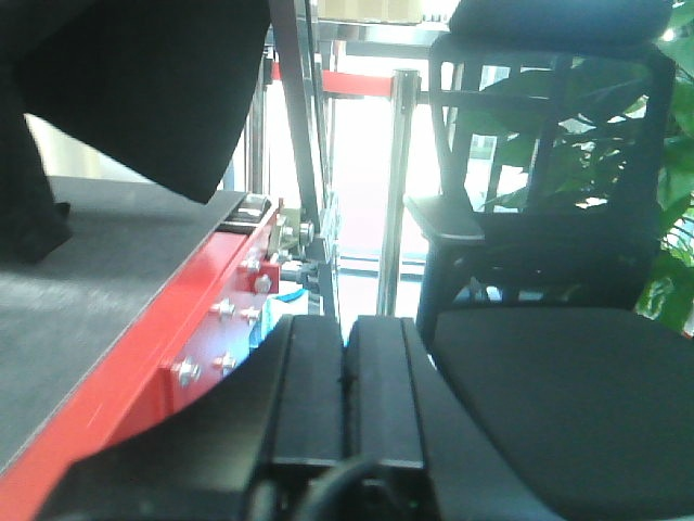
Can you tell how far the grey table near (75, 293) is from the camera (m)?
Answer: ~0.385m
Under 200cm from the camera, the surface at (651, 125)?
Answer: Yes
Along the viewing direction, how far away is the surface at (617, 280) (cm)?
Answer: ~106.5cm
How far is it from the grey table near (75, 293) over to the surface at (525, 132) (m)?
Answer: ~0.884m
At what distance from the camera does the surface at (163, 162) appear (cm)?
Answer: ~46.2cm
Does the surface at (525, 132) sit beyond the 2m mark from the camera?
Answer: No
